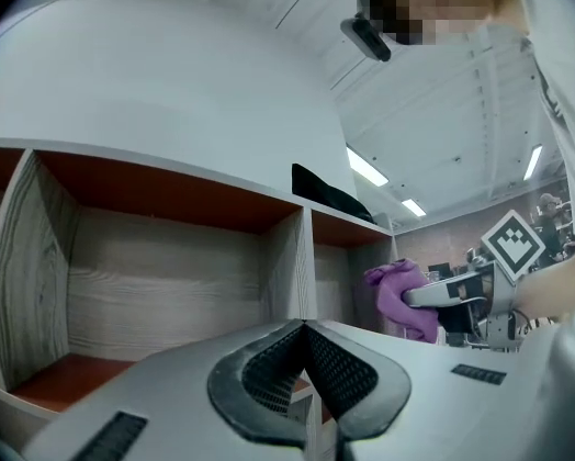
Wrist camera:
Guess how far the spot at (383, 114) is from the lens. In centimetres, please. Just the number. 150.3
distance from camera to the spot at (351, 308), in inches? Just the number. 14.9
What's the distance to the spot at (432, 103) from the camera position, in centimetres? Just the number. 119.2
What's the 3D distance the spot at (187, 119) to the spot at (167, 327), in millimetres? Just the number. 378
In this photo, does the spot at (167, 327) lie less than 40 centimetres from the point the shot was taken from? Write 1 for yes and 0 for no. 1
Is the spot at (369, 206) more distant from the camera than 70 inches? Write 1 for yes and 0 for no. 1
